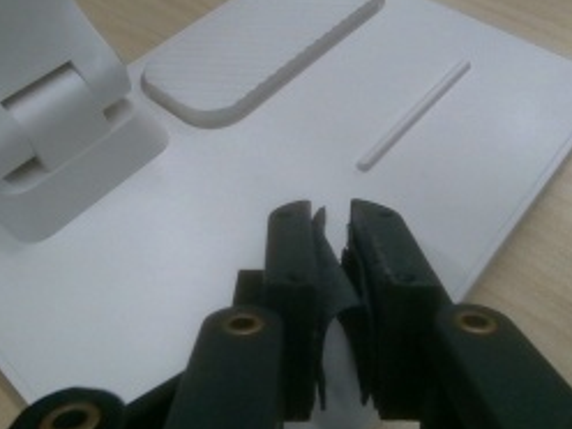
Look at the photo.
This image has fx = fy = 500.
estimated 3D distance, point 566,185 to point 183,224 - 109 millimeters
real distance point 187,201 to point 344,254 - 51 millimeters
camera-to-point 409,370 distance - 73 millimeters
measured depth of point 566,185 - 144 millimeters
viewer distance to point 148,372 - 103 millimeters
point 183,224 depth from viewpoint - 124 millimeters
